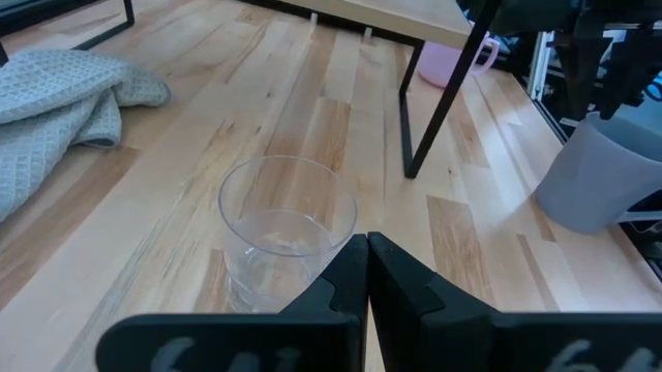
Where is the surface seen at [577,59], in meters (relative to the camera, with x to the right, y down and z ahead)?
(0.220, -0.118, 0.299)

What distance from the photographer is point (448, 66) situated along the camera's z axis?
20.50 inches

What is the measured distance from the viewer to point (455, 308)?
0.06m

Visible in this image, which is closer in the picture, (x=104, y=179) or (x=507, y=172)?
(x=104, y=179)

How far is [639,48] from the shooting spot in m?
0.29

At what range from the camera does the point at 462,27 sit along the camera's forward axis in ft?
0.86

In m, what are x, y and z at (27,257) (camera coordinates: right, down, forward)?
(-0.190, 0.042, 0.205)

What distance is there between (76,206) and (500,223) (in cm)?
36.4

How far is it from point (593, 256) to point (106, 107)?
1.566 ft

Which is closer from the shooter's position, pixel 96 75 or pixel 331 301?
pixel 331 301

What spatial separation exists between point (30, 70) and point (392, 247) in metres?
0.33

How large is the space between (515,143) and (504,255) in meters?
0.23

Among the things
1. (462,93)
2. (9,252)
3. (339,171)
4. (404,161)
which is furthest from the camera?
(462,93)

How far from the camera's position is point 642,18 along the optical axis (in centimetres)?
27.9

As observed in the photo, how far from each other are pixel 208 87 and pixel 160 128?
97 millimetres

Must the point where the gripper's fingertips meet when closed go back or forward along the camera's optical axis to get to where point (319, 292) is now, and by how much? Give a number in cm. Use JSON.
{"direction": "back", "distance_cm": 4.4}

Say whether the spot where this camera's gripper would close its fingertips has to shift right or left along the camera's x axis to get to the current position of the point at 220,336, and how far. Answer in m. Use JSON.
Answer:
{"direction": "left", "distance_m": 0.022}

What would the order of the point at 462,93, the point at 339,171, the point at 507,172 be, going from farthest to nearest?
the point at 462,93
the point at 507,172
the point at 339,171

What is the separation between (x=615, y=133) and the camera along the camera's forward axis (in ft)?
1.12

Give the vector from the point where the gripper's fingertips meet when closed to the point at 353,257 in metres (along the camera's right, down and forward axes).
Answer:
(-0.005, -0.002, -0.025)

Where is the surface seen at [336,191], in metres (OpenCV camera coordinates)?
(0.002, 0.002, 0.314)

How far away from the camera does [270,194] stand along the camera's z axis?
29.0 cm

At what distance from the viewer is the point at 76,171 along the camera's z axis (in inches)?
10.31

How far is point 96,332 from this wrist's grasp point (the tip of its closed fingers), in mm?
172

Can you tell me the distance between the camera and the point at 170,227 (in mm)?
244

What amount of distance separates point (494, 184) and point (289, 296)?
27.6 cm

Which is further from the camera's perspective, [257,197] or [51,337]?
[257,197]
